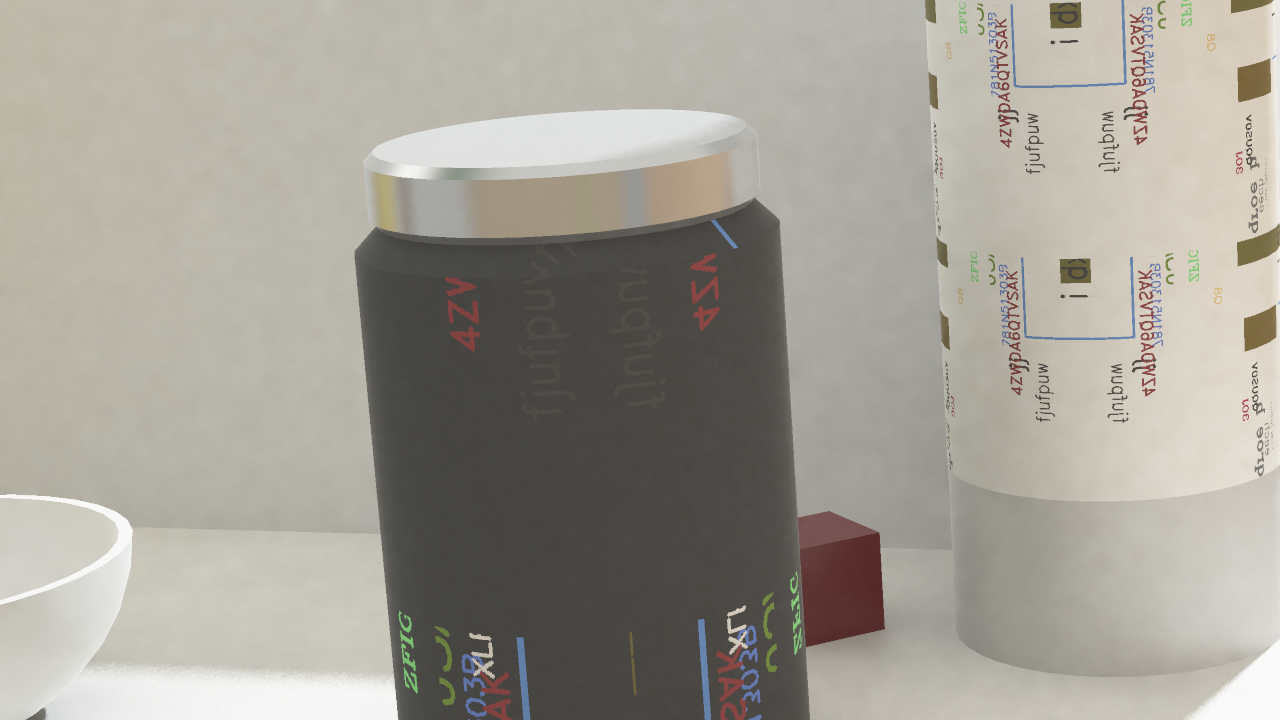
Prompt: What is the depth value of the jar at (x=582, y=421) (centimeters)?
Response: About 53.2 centimetres from the camera.

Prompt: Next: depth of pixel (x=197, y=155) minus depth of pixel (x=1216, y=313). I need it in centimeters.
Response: 16.2 centimetres, approximately.

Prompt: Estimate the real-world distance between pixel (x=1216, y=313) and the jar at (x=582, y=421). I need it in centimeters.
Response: Straight line: 15.5 centimetres.

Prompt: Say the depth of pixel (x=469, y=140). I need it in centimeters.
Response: The camera is 56.8 centimetres from pixel (x=469, y=140).

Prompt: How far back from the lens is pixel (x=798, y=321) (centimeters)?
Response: Depth: 72.2 centimetres.

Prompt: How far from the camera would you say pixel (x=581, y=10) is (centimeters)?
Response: 72.2 centimetres from the camera.

